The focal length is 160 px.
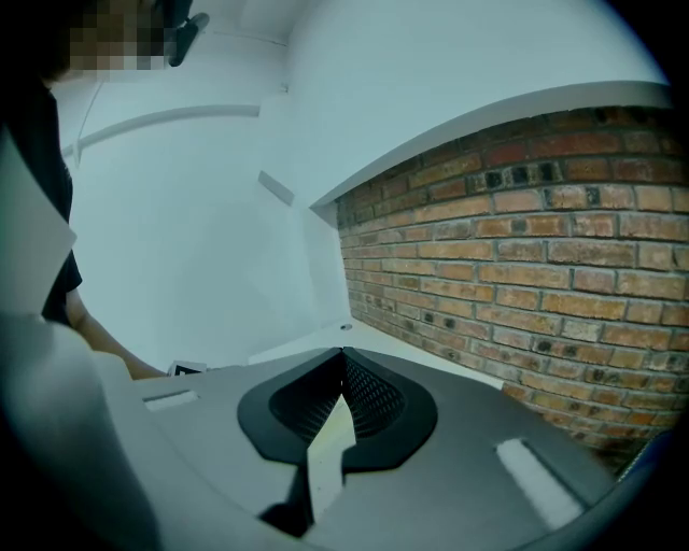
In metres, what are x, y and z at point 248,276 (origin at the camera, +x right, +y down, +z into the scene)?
(-0.530, 0.018, 0.803)

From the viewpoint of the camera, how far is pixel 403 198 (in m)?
0.53

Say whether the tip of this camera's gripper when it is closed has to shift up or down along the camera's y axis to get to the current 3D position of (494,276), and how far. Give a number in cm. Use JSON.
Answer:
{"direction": "up", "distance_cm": 4.4}

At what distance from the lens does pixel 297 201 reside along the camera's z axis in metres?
0.79

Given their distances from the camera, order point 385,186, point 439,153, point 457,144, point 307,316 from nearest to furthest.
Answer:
1. point 457,144
2. point 439,153
3. point 385,186
4. point 307,316

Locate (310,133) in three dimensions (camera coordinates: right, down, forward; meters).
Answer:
(-0.166, -0.643, 0.611)

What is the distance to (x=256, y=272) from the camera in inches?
32.39

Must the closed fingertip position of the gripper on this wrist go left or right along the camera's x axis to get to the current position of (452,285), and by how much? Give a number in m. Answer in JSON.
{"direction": "right", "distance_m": 0.333}

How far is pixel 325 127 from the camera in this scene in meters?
0.52

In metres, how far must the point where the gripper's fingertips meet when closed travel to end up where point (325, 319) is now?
0.85

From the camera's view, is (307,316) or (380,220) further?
(307,316)

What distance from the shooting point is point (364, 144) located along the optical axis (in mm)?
404

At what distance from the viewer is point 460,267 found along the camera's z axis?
0.42 m

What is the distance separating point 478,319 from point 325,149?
0.80 metres

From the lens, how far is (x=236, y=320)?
0.78 meters

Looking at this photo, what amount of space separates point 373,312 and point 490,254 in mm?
578

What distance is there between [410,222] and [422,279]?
202mm

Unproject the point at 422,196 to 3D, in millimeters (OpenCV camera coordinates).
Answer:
(243, -244, 465)

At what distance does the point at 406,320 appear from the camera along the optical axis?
0.63 meters

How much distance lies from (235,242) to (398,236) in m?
0.80

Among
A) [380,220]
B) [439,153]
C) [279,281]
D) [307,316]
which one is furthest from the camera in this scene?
[307,316]

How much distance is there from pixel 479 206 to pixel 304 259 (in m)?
0.79

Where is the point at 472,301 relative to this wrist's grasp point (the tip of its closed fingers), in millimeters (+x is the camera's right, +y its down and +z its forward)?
(374, 32, 298)

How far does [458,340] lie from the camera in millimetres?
455

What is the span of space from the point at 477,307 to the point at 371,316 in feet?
1.68

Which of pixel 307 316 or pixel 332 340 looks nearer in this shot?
pixel 332 340

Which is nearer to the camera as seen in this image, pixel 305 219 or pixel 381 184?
pixel 381 184
